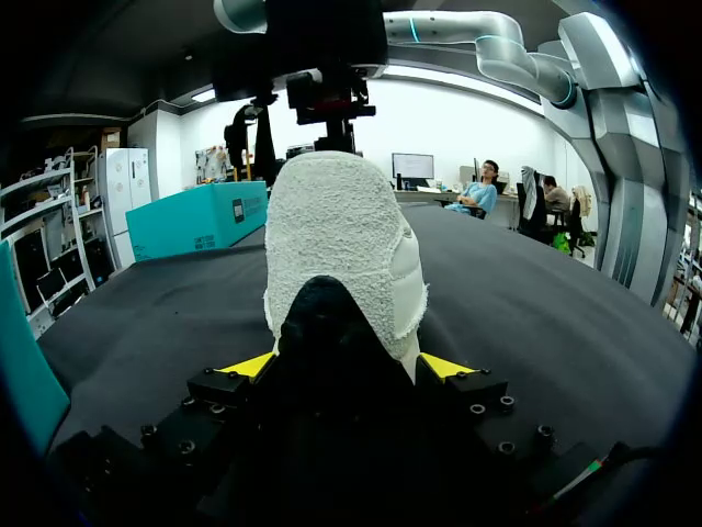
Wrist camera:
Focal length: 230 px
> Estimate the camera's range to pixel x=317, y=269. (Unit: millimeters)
76 millimeters
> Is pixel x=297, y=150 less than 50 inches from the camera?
No
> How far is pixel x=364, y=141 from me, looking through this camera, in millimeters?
2850 millimeters
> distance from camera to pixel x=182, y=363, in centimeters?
12.8 centimeters
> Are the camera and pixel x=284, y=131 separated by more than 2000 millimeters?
Yes
